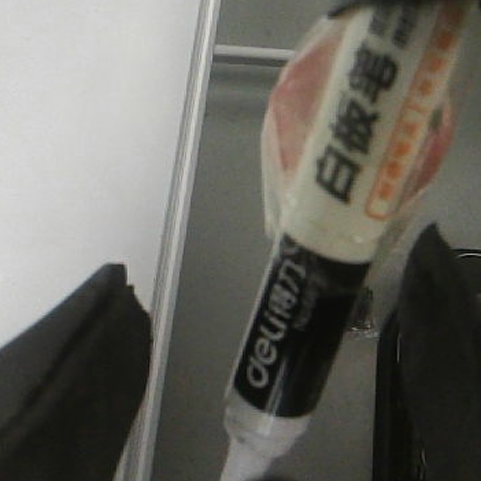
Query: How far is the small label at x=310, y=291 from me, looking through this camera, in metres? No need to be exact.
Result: Around 0.10 m
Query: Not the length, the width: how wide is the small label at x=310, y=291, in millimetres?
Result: Around 14 mm
